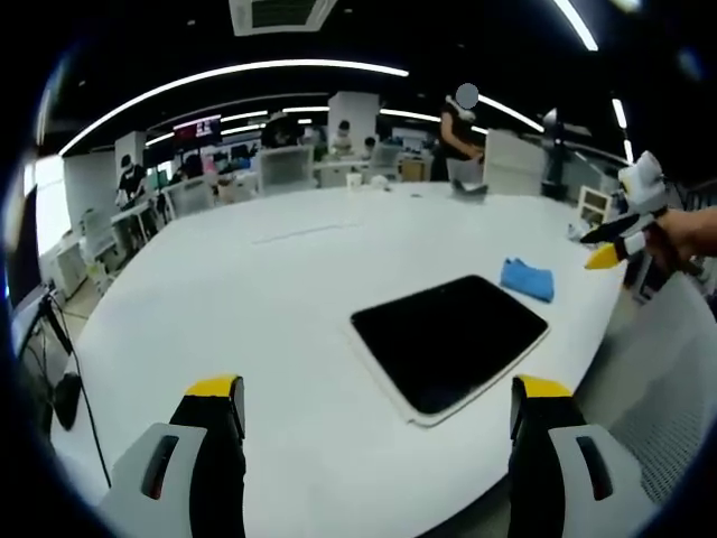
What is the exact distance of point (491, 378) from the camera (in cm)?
19.6

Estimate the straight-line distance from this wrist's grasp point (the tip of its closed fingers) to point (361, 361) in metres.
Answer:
0.112

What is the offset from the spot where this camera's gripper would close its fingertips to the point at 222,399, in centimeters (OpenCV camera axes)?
(-5.9, 0.1, -5.1)

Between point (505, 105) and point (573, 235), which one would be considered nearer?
point (573, 235)

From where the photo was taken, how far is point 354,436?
0.519 ft

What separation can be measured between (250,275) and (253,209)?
1.857 ft

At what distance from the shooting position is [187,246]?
1.699 feet

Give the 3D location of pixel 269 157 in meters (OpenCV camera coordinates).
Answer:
(-0.768, -0.877, 1.523)

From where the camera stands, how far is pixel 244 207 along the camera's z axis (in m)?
0.846

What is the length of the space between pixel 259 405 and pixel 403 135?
5840mm

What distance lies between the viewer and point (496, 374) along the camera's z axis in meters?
0.200

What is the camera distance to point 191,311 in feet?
0.932

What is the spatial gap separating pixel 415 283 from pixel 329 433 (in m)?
0.252

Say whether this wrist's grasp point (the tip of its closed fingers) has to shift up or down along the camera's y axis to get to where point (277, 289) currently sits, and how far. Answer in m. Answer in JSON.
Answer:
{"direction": "up", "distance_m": 0.027}

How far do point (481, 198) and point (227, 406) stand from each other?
1.083 m

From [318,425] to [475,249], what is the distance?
0.450m

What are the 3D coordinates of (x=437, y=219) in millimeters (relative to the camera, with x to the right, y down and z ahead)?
(192, -160, 663)

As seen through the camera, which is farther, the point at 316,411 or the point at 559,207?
the point at 559,207

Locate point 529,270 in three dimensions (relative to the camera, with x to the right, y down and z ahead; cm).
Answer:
(28.0, -0.6, 35.6)

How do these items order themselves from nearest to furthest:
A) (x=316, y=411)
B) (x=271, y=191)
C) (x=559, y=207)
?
(x=316, y=411) → (x=559, y=207) → (x=271, y=191)

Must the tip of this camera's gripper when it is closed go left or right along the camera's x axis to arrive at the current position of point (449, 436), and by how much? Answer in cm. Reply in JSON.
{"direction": "right", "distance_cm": 6.7}

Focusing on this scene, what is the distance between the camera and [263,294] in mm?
330

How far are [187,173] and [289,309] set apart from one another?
236.7cm

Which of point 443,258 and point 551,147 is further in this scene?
point 551,147

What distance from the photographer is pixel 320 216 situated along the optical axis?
26.58 inches

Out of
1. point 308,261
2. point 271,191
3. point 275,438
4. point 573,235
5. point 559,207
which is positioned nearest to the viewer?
point 275,438

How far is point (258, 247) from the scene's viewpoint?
0.484 meters
